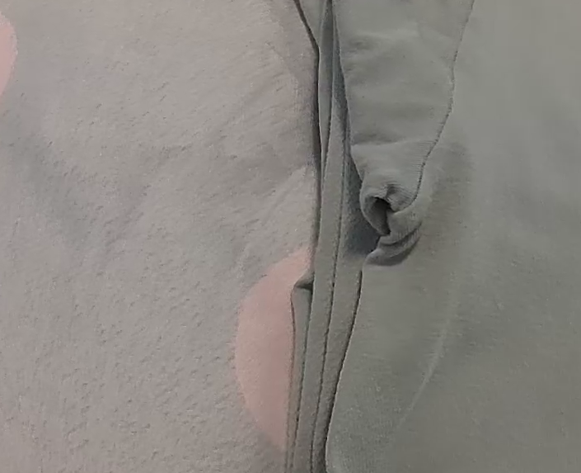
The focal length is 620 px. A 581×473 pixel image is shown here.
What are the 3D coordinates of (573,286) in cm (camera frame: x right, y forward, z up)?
(8.2, 16.6, -1.2)

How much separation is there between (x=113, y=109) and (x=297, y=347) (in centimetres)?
9.8

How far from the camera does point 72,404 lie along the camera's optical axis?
15.2 centimetres

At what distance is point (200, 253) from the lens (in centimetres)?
17.5

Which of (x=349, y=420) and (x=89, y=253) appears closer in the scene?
(x=349, y=420)

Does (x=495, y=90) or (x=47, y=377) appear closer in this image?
(x=47, y=377)

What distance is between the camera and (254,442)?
15.5 cm

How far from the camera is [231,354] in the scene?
6.46 inches

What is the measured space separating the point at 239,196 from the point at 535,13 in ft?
0.43

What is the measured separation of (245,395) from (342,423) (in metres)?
0.03

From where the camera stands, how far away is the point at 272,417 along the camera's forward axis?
158mm

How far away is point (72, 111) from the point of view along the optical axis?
0.19 m

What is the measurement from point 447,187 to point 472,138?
0.02 meters

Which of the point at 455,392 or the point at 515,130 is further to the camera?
the point at 515,130

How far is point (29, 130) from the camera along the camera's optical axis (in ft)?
0.61

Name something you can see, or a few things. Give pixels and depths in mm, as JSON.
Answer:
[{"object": "polka-dot bedspread", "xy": [57, 239], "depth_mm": 171}, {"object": "grey-green garment", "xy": [551, 239], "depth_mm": 169}]

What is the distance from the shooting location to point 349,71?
175 mm

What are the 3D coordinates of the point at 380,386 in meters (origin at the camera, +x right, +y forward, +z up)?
(0.022, 0.148, -0.037)
